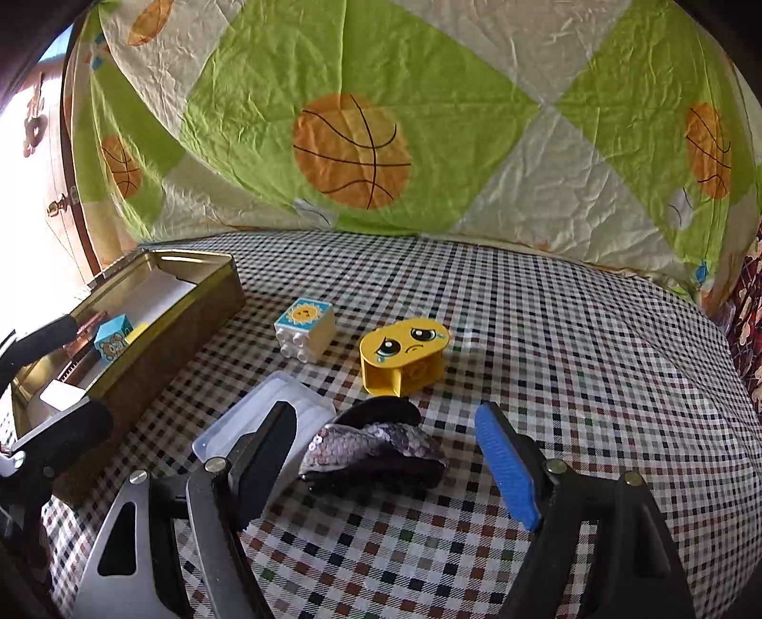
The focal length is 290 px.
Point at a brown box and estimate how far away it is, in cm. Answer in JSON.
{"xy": [136, 377], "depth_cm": 15.3}
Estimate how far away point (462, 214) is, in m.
0.34
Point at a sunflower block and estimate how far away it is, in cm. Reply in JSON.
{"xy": [305, 329], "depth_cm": 20.0}
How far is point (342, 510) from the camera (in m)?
0.13
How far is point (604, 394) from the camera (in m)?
0.18
